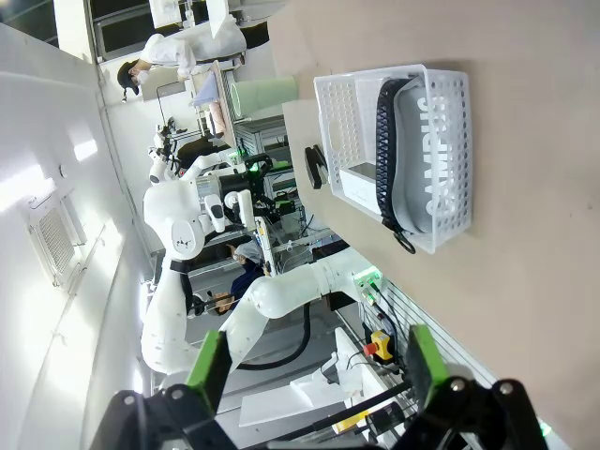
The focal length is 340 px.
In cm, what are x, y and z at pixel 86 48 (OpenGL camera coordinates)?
(-327.5, 281.1, -389.7)

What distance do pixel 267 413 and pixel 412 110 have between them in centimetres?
105.6

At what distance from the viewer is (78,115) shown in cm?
348.0

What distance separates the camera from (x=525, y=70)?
0.247 m

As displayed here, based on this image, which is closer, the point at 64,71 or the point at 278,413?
the point at 278,413

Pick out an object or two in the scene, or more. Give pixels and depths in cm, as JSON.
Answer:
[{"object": "pale green cup", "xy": [264, 97], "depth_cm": 78.7}]

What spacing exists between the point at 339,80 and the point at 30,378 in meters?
2.348

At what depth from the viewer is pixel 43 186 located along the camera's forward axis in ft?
7.761

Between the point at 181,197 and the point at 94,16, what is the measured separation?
5.665 m

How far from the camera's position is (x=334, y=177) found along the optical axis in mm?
613

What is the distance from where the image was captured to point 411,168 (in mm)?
388

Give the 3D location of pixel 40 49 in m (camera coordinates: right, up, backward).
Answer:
(-2.675, 1.881, -2.357)

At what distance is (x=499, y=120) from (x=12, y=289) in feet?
8.262

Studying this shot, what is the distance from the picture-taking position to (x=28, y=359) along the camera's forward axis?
1558 millimetres

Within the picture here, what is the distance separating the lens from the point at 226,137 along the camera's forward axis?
2.165 m

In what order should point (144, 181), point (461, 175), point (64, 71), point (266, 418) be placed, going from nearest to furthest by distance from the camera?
point (461, 175)
point (266, 418)
point (64, 71)
point (144, 181)

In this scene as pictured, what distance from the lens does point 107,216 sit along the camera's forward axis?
4.048 metres

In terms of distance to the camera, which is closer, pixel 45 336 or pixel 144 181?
pixel 45 336
